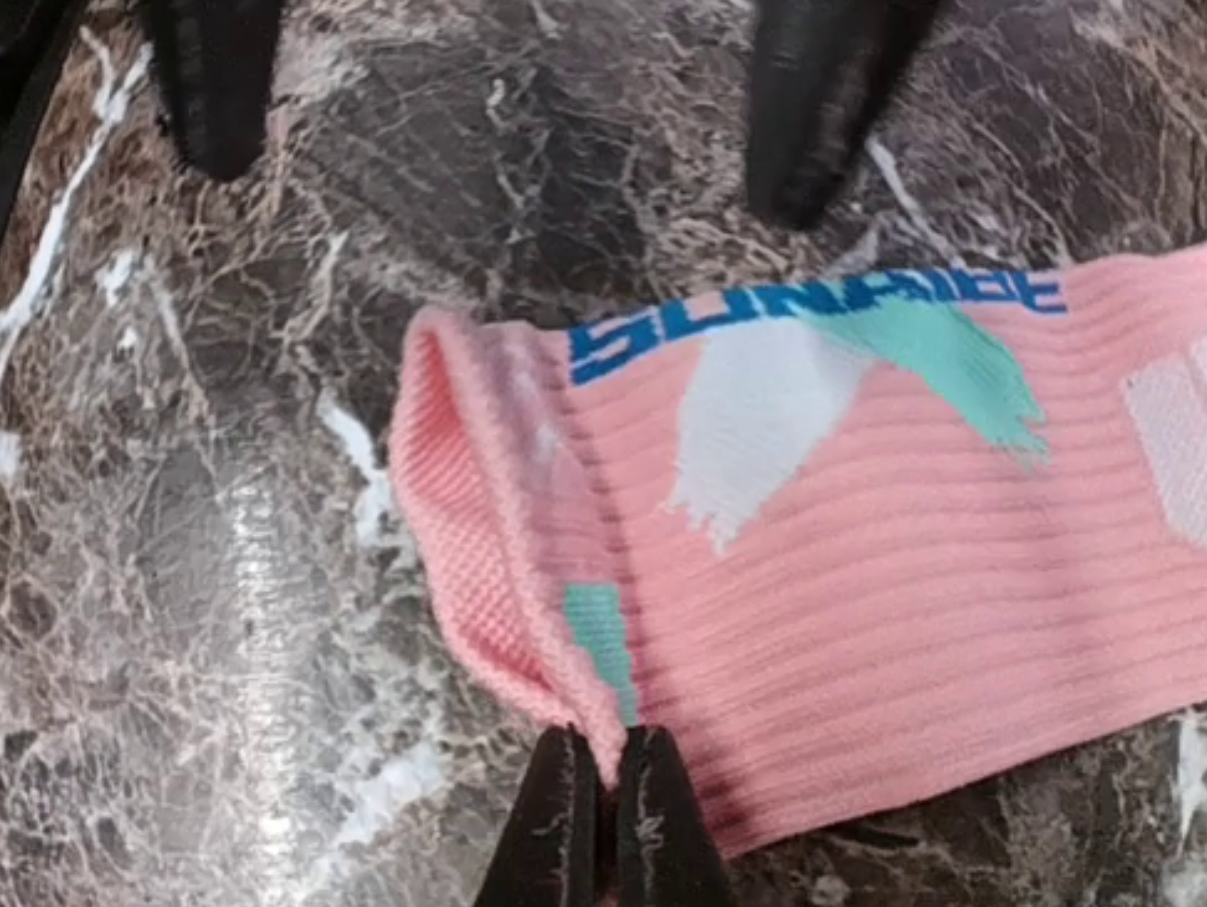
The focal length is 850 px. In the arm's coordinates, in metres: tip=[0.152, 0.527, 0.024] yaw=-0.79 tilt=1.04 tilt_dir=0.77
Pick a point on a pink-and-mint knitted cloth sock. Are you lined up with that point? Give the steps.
Pink-and-mint knitted cloth sock: pixel (892, 535)
Where the gripper would land if lowered vertically: (605, 769)
Gap right in the image ≈ 0.039 m
Gap up in the image ≈ 0.029 m
Image right, in the arm's axes = (cos(yaw), sin(yaw)) = (cos(-0.79), sin(-0.79)) = (0.704, -0.710)
Image up, in the arm's axes = (-sin(yaw), cos(yaw)) = (0.710, 0.704)
Move = gap right * image right + gap up * image up = 0.039 * (0.704, -0.710) + 0.029 * (0.710, 0.704) = (0.048, -0.007) m
Goal = tip + move = (0.152, 0.527) + (0.048, -0.007) = (0.200, 0.520) m
Distance to move = sqrt(0.048^2 + (-0.007)^2) = 0.049 m
Lined up (within 0.02 m)? 0.049 >= 0.02, so no
